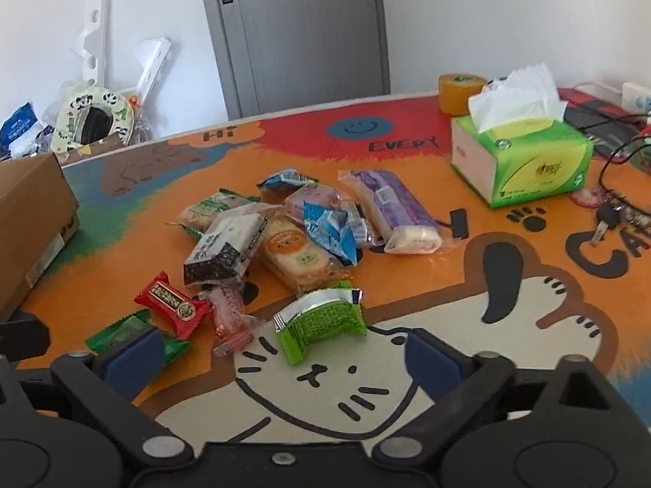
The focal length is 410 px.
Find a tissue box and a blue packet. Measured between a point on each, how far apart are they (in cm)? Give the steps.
Tissue box: at (532, 159), depth ≈ 31.6 cm
Blue packet: at (327, 225), depth ≈ 29.7 cm
Offset across the image ≈ 20.5 cm
Depth offset = 31.6 − 29.7 = 1.9 cm
Distance = √(offset across the image² + depth offset²) = √(20.5² + 1.9²) = 20.6 cm
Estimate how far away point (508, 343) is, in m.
0.230
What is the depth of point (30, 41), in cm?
161.2
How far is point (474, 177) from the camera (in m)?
0.369
